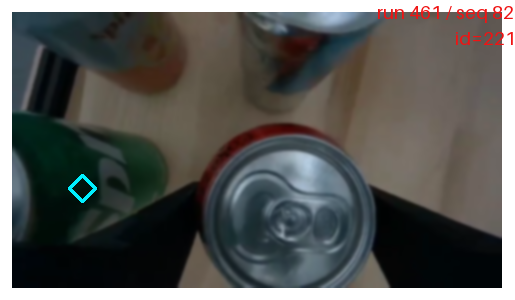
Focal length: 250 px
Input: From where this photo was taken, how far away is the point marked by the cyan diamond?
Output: Roughly 3.6 inches
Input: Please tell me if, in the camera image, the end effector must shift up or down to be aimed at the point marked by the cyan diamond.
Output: Up
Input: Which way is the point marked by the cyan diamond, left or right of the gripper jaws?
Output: Left
